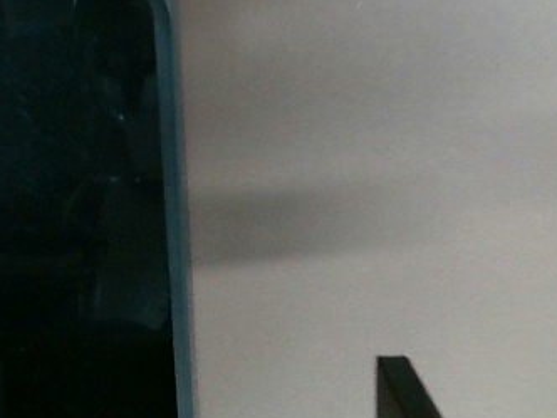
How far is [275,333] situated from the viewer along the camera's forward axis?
283mm

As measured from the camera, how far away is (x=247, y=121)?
23.8cm

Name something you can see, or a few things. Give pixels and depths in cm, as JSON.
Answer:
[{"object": "box wall", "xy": [178, 234], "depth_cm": 24.3}]

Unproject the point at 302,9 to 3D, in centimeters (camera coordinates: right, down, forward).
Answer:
(0.8, -6.9, 22.0)

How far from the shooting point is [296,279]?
27.1 centimetres

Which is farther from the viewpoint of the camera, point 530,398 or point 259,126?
point 530,398

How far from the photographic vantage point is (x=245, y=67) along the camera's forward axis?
22.8cm

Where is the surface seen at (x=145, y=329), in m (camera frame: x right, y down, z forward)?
(-0.055, 0.049, 0.269)

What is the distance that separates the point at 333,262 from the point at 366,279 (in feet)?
0.053

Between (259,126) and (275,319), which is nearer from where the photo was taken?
(259,126)

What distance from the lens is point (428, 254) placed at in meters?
0.268

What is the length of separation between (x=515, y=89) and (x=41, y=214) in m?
0.182

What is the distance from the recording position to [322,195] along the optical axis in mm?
253

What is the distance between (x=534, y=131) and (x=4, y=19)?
7.66 inches

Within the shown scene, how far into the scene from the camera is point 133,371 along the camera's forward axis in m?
0.277

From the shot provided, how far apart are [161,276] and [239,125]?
68 mm

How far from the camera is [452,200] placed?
0.257 metres

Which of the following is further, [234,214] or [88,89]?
[234,214]
